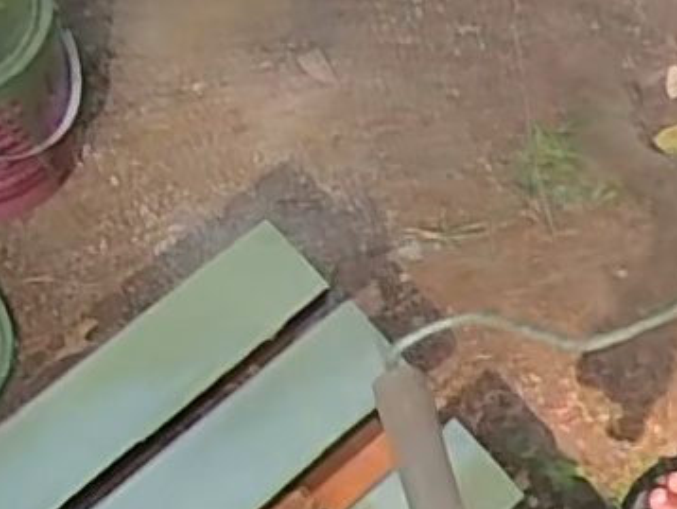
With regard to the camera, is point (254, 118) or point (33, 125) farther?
point (254, 118)

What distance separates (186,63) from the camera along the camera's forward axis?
1.035 metres

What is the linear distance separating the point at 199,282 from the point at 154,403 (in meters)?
0.077

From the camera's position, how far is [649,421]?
3.010ft

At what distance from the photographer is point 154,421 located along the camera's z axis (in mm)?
601

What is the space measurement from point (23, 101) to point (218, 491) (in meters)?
0.381

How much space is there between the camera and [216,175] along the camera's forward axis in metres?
0.984

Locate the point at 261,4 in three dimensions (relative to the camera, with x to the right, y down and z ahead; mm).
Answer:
(-74, -239, 1066)

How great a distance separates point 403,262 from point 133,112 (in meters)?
0.284

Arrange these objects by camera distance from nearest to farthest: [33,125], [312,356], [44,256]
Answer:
[312,356] → [33,125] → [44,256]

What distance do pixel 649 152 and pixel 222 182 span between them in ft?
1.270

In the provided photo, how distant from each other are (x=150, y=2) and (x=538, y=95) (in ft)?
1.240

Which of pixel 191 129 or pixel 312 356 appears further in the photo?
pixel 191 129

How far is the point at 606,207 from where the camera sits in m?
0.995

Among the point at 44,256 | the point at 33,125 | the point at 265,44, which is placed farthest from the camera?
the point at 265,44

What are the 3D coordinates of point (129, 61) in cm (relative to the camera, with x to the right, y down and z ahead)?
(-19.5, -18.0, 103.2)

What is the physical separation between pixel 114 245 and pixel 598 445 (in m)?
0.436

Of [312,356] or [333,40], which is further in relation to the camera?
[333,40]

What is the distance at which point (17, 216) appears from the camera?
0.957 meters

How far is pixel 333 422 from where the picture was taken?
0.609 metres

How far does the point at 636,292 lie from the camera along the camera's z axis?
3.162ft

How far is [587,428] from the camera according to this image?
2.995 feet

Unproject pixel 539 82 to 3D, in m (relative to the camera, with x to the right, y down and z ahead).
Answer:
(0.188, -0.161, 1.055)
